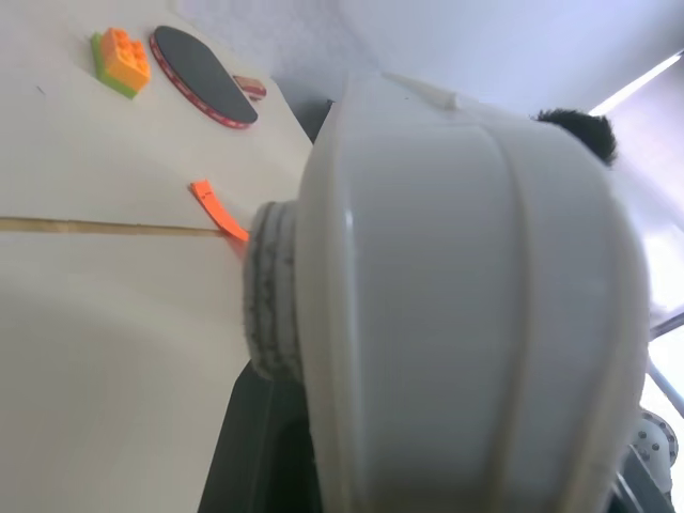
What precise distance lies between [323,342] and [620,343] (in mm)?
36

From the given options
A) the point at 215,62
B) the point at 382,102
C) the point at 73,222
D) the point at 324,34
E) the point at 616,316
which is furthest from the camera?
the point at 324,34

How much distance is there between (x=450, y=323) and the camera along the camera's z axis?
1.94 inches

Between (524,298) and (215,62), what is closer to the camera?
(524,298)

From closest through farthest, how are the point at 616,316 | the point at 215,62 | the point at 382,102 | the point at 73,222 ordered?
the point at 616,316 → the point at 382,102 → the point at 73,222 → the point at 215,62

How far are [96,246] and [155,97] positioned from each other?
169 mm

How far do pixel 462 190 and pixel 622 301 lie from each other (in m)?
0.02

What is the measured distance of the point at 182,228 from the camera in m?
0.28

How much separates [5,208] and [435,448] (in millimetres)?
227

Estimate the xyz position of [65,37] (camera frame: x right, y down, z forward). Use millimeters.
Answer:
(-191, -152, 287)

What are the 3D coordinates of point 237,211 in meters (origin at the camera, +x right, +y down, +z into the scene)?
(-0.086, -0.039, 0.349)

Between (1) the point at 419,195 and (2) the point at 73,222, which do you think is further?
(2) the point at 73,222

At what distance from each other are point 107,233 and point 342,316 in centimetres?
22.8

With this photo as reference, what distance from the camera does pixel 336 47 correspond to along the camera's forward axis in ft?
2.72

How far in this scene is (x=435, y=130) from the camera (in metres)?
0.06

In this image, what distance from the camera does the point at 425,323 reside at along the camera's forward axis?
0.05m

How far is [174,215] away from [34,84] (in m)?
0.11

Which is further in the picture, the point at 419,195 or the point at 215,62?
the point at 215,62

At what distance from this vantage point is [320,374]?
5.1 cm

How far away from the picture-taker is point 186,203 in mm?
301

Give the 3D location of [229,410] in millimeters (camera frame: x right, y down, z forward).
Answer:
(-18, 24, 66)

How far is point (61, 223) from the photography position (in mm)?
214

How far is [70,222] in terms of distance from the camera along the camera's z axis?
0.716 ft
